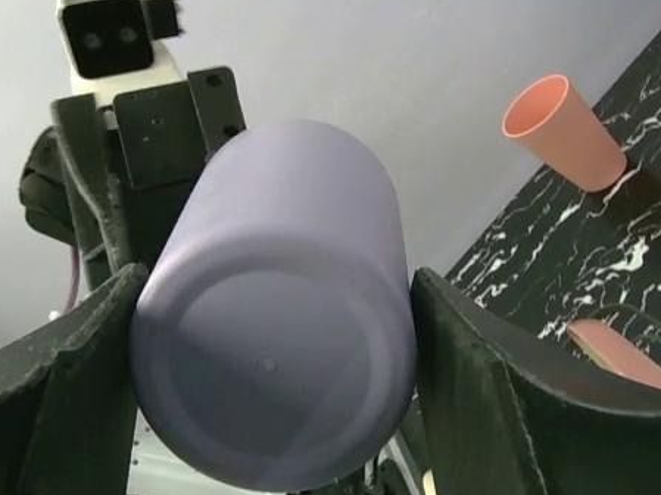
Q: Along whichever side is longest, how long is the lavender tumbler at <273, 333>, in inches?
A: 3.9 in.
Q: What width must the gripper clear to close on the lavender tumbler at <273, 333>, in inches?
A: 2.1 in.
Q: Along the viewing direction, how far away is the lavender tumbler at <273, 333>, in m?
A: 0.111 m.
